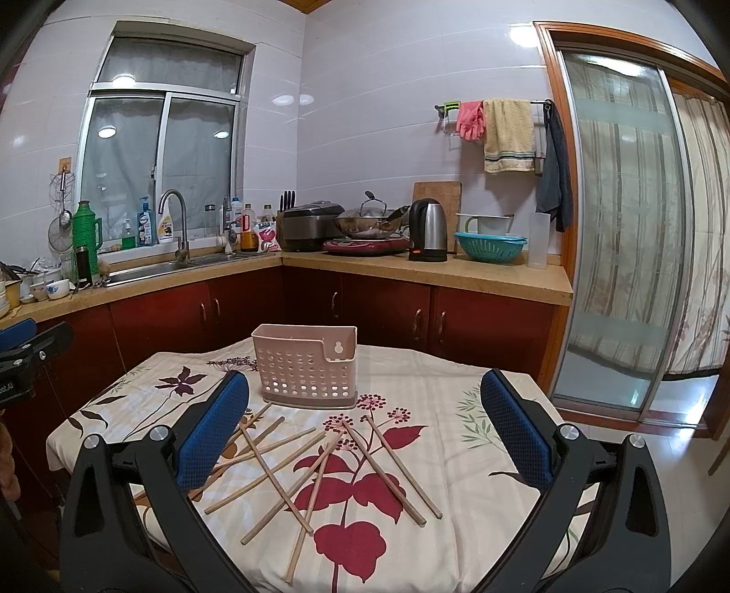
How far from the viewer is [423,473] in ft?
1.120

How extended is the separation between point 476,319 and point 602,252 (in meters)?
1.003

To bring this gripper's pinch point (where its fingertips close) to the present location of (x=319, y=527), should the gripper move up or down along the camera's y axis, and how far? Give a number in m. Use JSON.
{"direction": "down", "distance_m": 0.248}

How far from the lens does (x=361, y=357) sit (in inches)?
29.04

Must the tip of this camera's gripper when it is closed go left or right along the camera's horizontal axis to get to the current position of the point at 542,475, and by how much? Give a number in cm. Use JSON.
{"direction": "right", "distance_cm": 5.1}

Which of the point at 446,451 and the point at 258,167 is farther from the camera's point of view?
the point at 258,167

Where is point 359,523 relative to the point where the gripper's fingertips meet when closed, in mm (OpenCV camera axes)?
(-9, 246, 132)

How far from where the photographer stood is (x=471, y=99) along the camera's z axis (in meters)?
1.079

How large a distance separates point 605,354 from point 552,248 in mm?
764

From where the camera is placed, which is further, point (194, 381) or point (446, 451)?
point (194, 381)

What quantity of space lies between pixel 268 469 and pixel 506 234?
44.80 inches

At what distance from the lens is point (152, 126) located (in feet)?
3.595

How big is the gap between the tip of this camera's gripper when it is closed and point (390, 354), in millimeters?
654

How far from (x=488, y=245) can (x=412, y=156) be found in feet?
2.310

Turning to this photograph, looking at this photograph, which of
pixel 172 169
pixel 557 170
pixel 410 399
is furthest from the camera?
pixel 172 169

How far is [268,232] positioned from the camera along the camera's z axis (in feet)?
4.754

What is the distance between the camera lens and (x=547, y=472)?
0.057 meters

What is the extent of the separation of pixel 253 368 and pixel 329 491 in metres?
0.402

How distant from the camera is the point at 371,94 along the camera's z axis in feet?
4.567

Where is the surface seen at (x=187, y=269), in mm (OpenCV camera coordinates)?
(-688, -95, 926)

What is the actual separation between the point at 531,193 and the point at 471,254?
1.427 feet

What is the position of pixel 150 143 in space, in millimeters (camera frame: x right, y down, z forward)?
(-1284, -895, 1127)

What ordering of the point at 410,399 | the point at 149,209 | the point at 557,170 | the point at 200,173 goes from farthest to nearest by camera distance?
the point at 200,173
the point at 149,209
the point at 557,170
the point at 410,399

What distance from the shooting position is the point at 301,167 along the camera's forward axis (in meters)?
1.842

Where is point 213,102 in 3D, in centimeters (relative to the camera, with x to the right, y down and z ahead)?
(-103.5, -129.9, 136.9)

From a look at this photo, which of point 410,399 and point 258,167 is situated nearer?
point 410,399

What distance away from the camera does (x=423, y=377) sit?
61.1 cm
